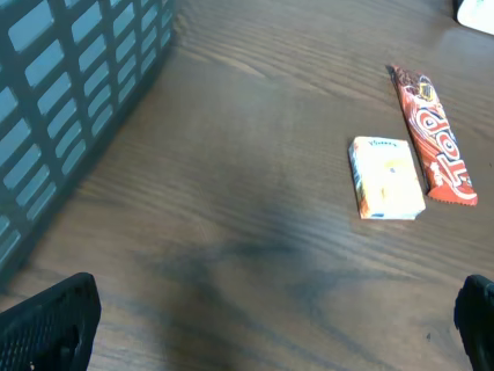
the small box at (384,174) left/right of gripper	right
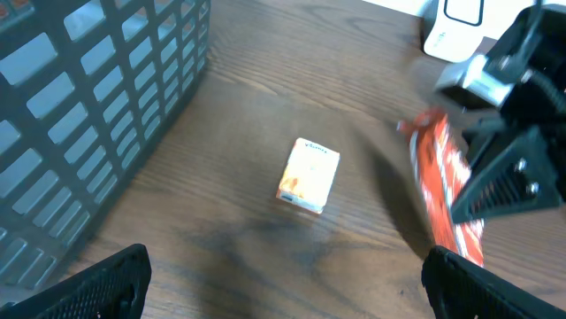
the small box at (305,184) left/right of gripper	right
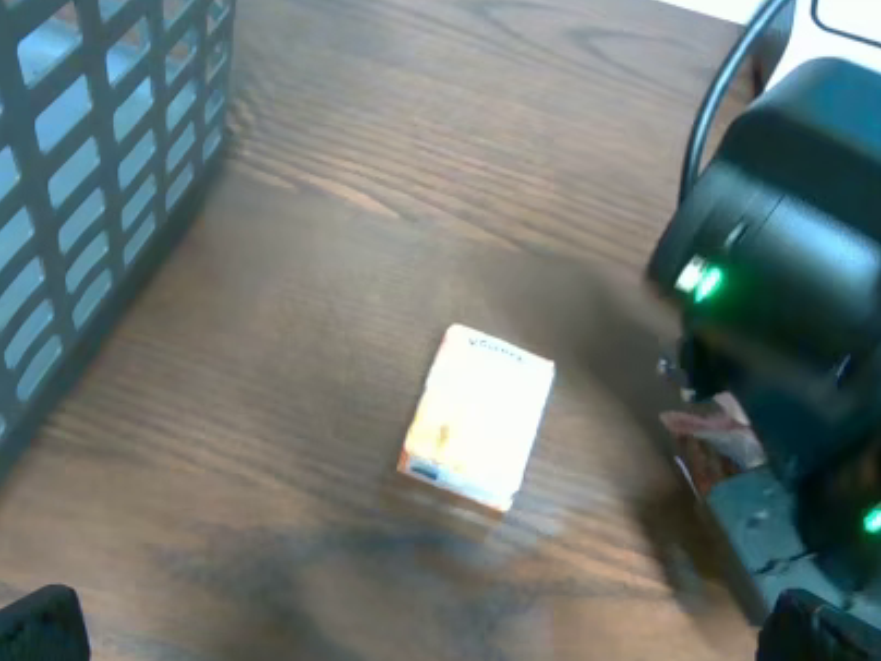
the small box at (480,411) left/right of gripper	right
